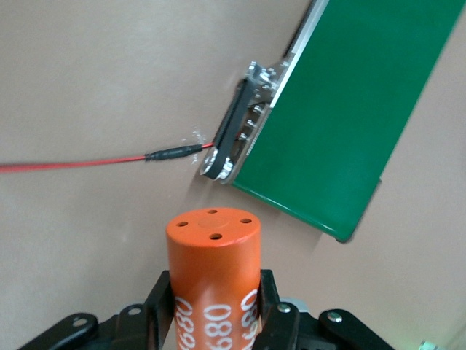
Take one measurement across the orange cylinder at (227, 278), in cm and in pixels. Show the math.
True size: about 4.2 cm
Endpoints: (170, 278), (259, 278)
Size in pixels = 259 - 170 = 89 px
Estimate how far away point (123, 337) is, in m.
0.09
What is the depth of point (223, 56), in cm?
30.3
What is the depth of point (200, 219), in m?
0.14
